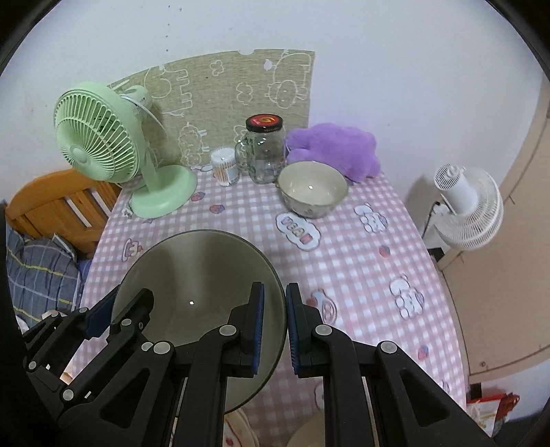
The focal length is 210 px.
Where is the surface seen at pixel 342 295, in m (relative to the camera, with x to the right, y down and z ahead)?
(0.107, 0.091, 0.305)

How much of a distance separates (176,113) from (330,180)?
14.57 inches

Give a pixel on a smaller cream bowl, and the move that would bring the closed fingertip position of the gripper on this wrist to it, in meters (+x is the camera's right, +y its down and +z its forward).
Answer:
[311, 187], offset (0.073, -0.129, 0.270)

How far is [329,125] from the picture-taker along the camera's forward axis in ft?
1.371

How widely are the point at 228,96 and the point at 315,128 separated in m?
0.206

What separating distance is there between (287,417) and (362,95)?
0.624 m

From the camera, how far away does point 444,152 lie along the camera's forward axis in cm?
50.6

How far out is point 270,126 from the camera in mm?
345

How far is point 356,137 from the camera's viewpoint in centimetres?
41.0

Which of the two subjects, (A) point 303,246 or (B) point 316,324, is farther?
(A) point 303,246

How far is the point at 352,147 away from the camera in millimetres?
409

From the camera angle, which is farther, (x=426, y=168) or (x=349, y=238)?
(x=426, y=168)

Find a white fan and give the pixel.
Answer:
[464, 206]

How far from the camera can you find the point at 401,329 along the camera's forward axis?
0.263 meters

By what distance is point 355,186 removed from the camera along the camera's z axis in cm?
45.3

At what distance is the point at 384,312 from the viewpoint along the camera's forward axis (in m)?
0.284

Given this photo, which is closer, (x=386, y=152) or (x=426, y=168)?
(x=386, y=152)

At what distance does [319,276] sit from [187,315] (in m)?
0.222

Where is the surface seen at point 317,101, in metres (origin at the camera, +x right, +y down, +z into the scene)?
(0.098, -0.303, 0.401)
